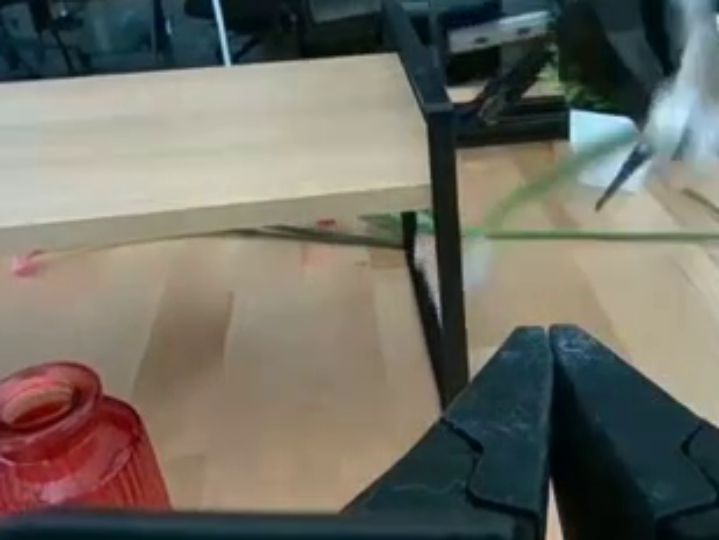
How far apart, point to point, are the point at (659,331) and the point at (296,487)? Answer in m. The distance is about 0.234 m.
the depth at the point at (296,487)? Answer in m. Somewhere near 0.370 m.
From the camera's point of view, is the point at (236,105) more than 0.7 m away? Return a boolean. false
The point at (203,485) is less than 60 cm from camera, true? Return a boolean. true
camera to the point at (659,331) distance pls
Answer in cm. Roughly 44.4 cm.
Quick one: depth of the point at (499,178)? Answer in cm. Somewhere near 64.8 cm.
